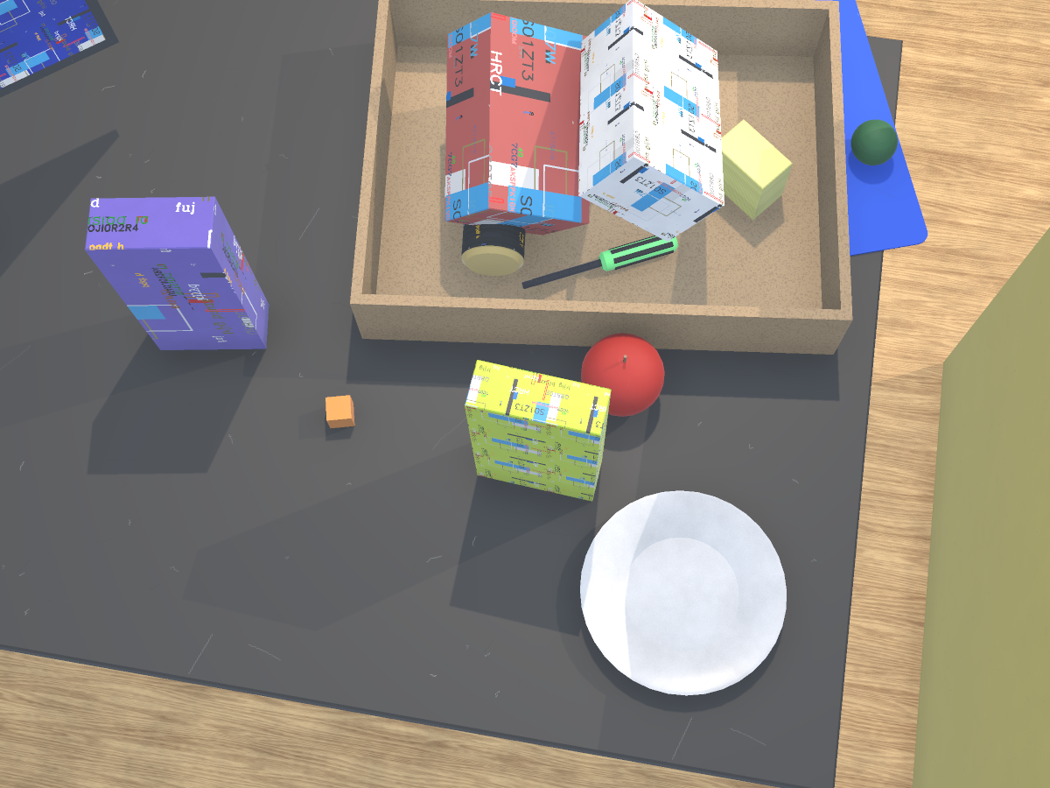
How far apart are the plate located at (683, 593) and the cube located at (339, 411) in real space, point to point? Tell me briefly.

Estimated: 315 millimetres.

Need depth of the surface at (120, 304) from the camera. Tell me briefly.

Depth: 1146 millimetres.

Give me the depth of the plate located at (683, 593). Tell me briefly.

Maybe 1049 millimetres.

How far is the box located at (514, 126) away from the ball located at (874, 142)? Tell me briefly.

I get 322 millimetres.

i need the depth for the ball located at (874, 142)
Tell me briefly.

About 1143 millimetres from the camera.

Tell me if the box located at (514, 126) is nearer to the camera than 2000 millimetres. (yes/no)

yes

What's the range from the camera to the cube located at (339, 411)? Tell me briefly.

It's 1088 millimetres away.

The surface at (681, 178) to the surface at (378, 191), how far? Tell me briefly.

I'd say 276 millimetres.

